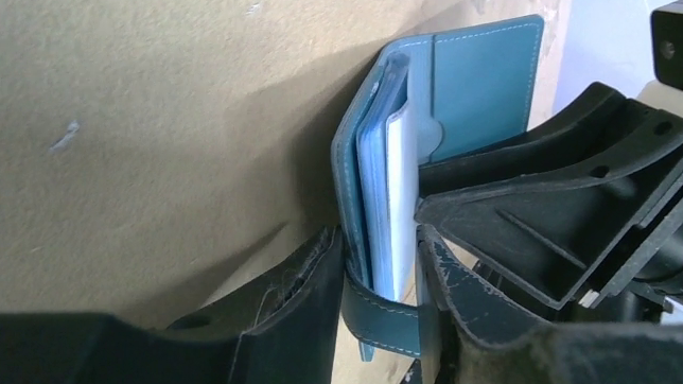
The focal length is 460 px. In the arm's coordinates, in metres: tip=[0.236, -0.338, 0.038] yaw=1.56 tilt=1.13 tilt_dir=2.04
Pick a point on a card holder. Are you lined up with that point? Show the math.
Card holder: pixel (472, 64)
Going straight down, the gripper lands at: (378, 235)
Offset right in the image ≈ 0.085 m
Offset up in the image ≈ 0.040 m
Image right, in the arm's axes = (cos(yaw), sin(yaw)) = (cos(1.56), sin(1.56)) = (0.011, 1.000)
Image up, in the arm's axes = (-sin(yaw), cos(yaw)) = (-1.000, 0.011)
Move = offset right · image right + offset up · image up = 0.085 · (0.011, 1.000) + 0.040 · (-1.000, 0.011) = (-0.039, 0.085) m
Goal = tip + move = (0.236, -0.338) + (-0.039, 0.085) = (0.197, -0.253) m
Distance to move = √((-0.039)² + 0.085²) = 0.094 m
Lined up (within 0.02 m)? 0.094 ≥ 0.02, so no
